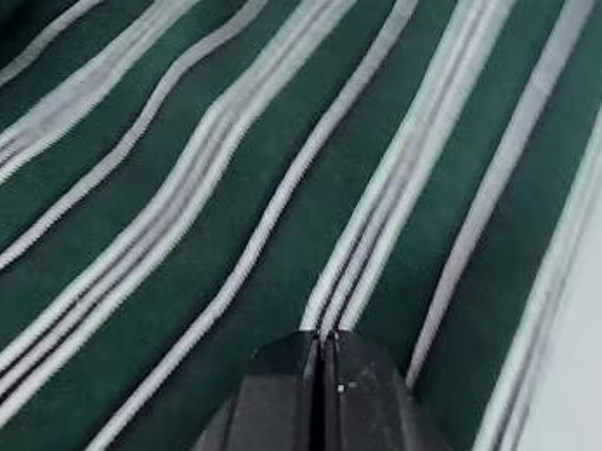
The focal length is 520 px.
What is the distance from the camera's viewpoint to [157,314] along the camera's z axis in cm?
10.1

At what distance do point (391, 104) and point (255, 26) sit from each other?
41 millimetres

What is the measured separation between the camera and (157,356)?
0.316 feet

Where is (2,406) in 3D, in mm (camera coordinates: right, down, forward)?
(-51, 31, 89)

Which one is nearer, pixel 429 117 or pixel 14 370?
pixel 14 370

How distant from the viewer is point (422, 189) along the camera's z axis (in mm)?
118

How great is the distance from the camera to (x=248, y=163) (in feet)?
0.397

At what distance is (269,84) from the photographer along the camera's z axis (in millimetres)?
134

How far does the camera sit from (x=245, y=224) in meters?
0.113

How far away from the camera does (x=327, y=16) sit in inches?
5.84

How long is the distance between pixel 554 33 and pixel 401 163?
0.060m

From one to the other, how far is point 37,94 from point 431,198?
9.1 cm

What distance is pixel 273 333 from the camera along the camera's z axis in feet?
0.325

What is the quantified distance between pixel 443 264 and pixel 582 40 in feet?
0.257

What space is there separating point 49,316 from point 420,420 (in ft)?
0.239

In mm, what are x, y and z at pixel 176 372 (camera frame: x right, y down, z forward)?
(-23, 27, 94)

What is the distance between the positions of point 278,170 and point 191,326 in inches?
1.59

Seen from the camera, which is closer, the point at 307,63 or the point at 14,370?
the point at 14,370

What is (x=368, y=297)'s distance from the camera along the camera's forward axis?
0.104 metres

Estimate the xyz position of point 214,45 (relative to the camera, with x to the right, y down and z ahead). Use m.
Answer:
(-0.021, -0.043, 0.141)
